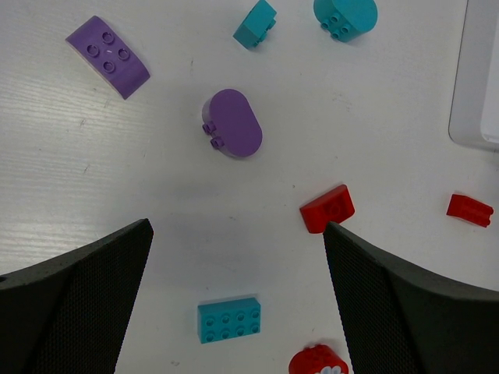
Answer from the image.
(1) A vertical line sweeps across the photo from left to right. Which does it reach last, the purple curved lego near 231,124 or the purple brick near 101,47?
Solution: The purple curved lego.
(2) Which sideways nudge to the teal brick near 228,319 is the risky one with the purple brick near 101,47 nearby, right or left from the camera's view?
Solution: Left.
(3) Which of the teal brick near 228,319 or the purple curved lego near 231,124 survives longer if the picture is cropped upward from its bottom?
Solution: The purple curved lego.
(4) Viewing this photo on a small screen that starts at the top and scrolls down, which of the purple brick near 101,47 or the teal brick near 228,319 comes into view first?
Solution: The purple brick.
